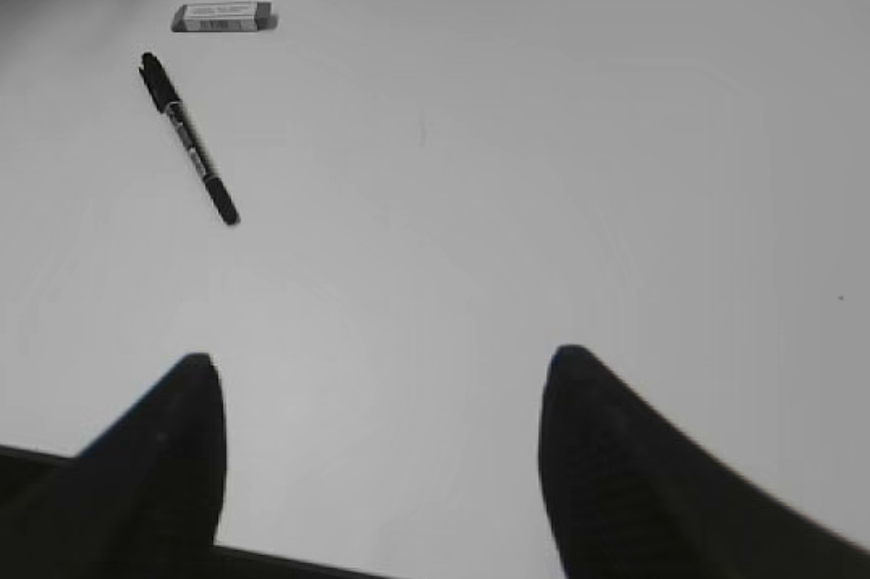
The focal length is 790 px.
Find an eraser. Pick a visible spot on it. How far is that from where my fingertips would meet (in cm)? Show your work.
Where the fingertips would meet: at (385, 413), depth: about 12.1 cm
Eraser: at (230, 16), depth: about 49.1 cm
Forward = object depth - fingertip depth = 49.1 - 12.1 = 37.0 cm
Right of the fingertips: about -9.9 cm
Down from the fingertips: about -16.8 cm
Straight-line distance = sqrt(forward^2 + right^2 + down^2) = sqrt(37.0^2 + (-9.9)^2 + (-16.8)^2) = 41.8 cm
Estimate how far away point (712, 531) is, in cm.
7.3
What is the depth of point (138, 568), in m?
0.084
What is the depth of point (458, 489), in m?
0.331
